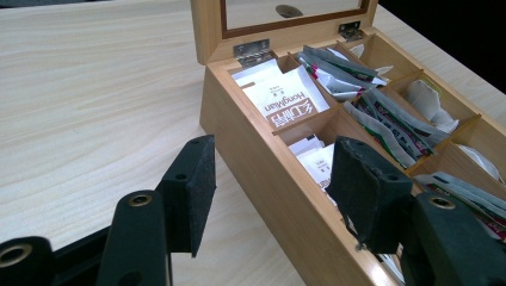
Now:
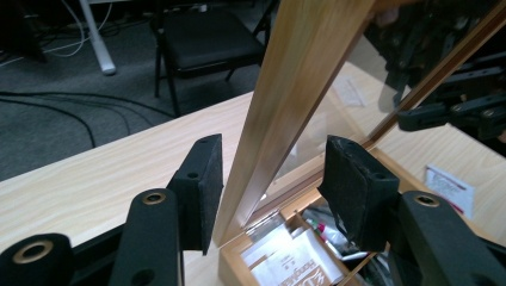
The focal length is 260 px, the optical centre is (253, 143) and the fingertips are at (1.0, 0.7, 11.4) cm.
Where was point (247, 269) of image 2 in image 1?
[237, 87]
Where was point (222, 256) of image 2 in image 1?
[209, 73]
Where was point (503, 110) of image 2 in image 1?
out of view
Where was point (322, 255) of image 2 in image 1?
[313, 90]
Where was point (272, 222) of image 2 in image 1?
[263, 57]
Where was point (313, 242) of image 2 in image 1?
[304, 78]
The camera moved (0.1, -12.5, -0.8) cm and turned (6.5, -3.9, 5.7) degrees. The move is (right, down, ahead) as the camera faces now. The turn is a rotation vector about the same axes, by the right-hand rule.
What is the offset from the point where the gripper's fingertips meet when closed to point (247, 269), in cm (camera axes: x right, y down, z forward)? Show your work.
In image 1: (237, 87)
Lens distortion: small
With the camera's turn undone = (237, 87) rotated by (-6.5, 3.9, -5.7) degrees = (251, 118)
Disparity in y = 118 − 269 = -151 px
Pixels from centre = 118 − 143 = -25 px
Depth = (focal length × move down − pixels from centre × move ahead) / disparity = (260 × (-12.5) − (-25) × (-0.8)) / (-151) = (-3250 − 20) / (-151) = -3270 / (-151) = 21.7 cm
Right of the camera ≈ -0.5 cm
Down from the camera ≈ 10.7 cm
Offset = (right, down, depth) − fingertips = (-0.5, 10.7, 21.7) − (1.0, 0.7, 11.4) = (-1.5, 10.0, 10.3) cm
If I closed now, would that point be between the fingertips? no
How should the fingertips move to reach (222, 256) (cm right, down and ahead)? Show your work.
In image 1: (209, 73)
Lens distortion: small
With the camera's turn undone = (209, 73) rotated by (-6.5, 3.9, -5.7) degrees = (223, 108)
Disparity in y = 108 − 256 = -148 px
Pixels from centre = 108 − 143 = -35 px
Depth = (focal length × move down − pixels from centre × move ahead) / disparity = (260 × (-12.5) − (-35) × (-0.8)) / (-148) = (-3250 − 28) / (-148) = -3278 / (-148) = 22.1 cm
Right of the camera ≈ -2.6 cm
Down from the camera ≈ 9.8 cm
Offset = (right, down, depth) − fingertips = (-2.6, 9.8, 22.1) − (1.0, 0.7, 11.4) = (-3.6, 9.1, 10.7) cm
If I closed now, would that point be between the fingertips? no
